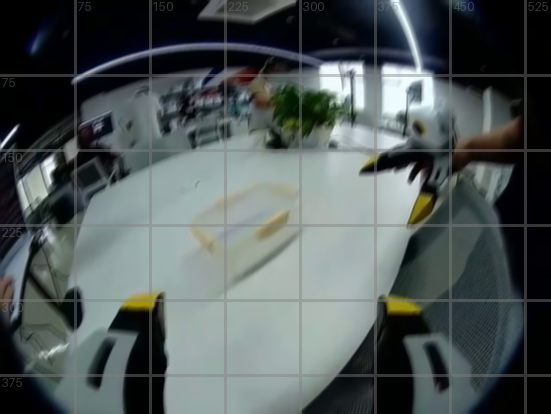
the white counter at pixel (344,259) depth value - 279mm
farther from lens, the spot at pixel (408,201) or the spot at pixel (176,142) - the spot at pixel (176,142)
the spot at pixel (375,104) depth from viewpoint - 4134mm
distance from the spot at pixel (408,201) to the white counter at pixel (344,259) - 319mm
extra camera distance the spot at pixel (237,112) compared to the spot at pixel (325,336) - 4139mm
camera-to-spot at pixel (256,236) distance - 244mm
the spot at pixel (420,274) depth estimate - 237mm
